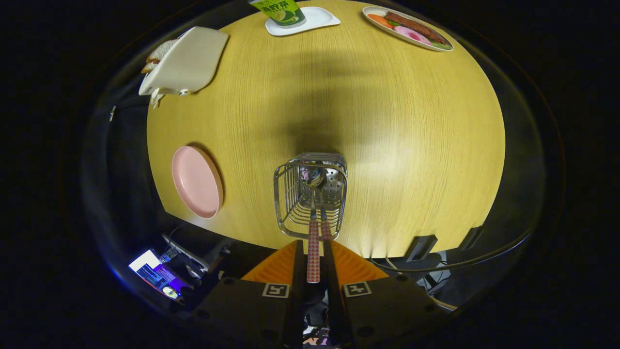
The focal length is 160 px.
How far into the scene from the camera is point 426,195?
22.5 centimetres

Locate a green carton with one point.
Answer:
(283,10)

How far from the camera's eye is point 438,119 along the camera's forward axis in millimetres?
175

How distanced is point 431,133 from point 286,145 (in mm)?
240

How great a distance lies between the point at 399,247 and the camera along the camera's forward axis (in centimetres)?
27.9

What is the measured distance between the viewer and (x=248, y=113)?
9.88 inches

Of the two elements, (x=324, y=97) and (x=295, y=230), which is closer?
(x=324, y=97)

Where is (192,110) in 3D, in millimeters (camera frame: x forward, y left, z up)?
(283, 319, 211)

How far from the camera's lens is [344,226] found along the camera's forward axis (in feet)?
0.940

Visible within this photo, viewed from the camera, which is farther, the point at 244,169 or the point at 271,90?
the point at 244,169

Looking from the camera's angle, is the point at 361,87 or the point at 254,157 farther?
the point at 254,157

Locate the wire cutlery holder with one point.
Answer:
(290, 194)

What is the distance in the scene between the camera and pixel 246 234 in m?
0.373

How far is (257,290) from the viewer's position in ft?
0.198

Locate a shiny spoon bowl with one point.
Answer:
[315,178]

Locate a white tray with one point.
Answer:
(317, 19)

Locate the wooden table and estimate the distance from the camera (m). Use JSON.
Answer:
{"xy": [411, 145], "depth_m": 0.204}

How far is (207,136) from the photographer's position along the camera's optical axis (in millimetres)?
295

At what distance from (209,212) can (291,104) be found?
0.385m

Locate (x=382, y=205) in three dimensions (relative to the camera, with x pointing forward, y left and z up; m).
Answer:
(0.253, -0.119, -0.049)

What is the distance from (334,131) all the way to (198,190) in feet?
1.289

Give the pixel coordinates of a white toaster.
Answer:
(186, 63)

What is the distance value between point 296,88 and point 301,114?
53 mm
